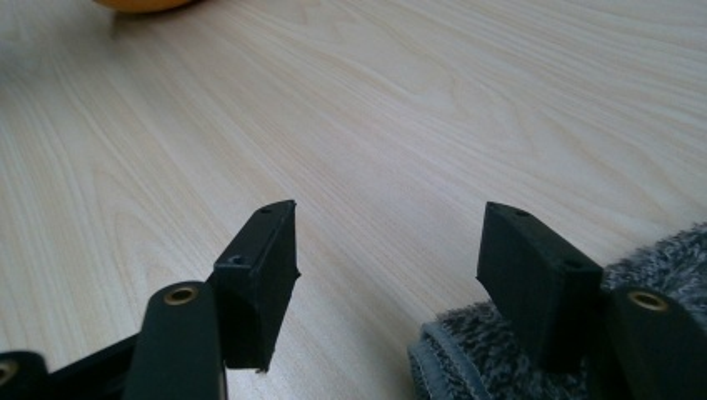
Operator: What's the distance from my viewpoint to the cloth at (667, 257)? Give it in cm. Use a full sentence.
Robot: The camera sees the cloth at (667, 257) at a depth of 11.2 centimetres.
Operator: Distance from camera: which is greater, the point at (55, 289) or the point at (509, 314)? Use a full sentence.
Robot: Between the point at (509, 314) and the point at (55, 289), the one that lies farther from the camera is the point at (55, 289).
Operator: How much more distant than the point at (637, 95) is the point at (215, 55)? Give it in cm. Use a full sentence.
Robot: The depth of the point at (215, 55) minus the depth of the point at (637, 95) comes out to 7.5 centimetres.
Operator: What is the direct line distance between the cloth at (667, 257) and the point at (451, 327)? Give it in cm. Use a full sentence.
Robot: A straight line from the cloth at (667, 257) to the point at (451, 327) would be 7.2 centimetres long.
